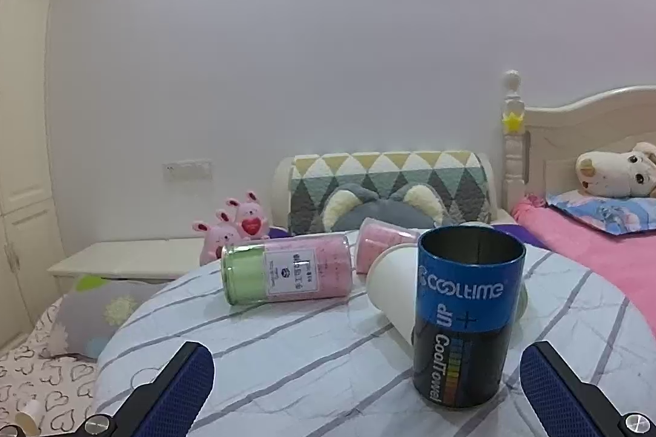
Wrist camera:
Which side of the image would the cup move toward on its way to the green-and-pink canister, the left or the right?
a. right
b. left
b. left
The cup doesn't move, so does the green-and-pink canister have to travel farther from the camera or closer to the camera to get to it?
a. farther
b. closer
b. closer
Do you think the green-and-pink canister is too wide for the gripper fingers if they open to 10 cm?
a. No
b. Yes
a. No
